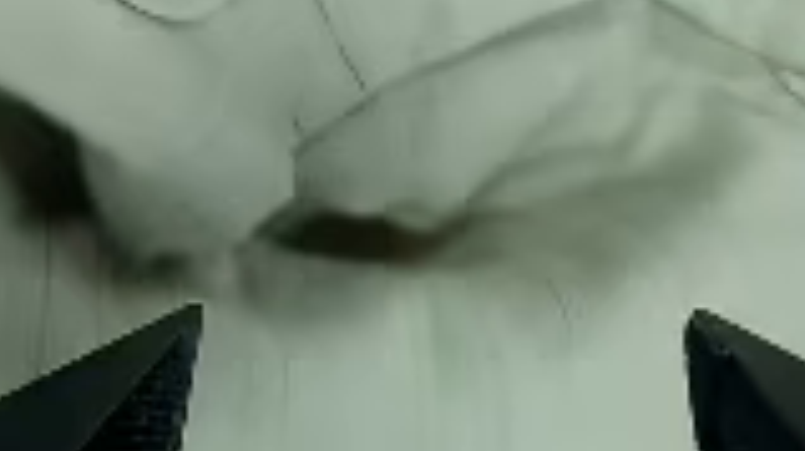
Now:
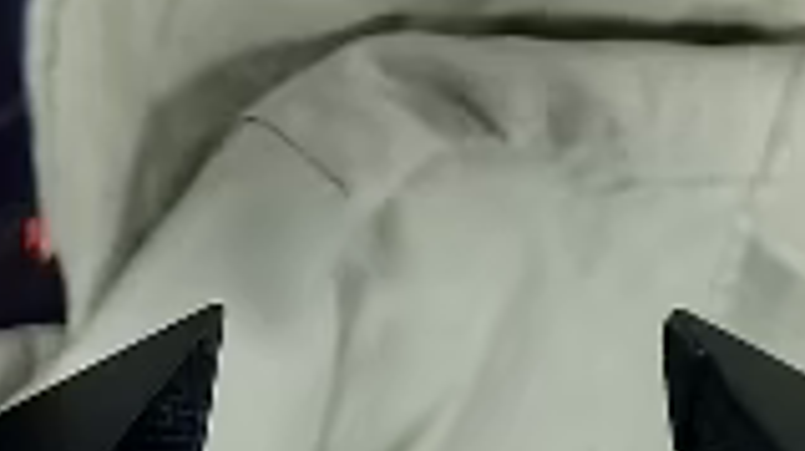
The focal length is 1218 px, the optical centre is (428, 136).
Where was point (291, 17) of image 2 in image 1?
out of view
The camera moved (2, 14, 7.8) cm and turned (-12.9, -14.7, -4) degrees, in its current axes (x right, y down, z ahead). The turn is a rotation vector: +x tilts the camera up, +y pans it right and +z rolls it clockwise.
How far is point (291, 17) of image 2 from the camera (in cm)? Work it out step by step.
In image 1: out of view, so can't triangulate
Depth ≈ 23.9 cm
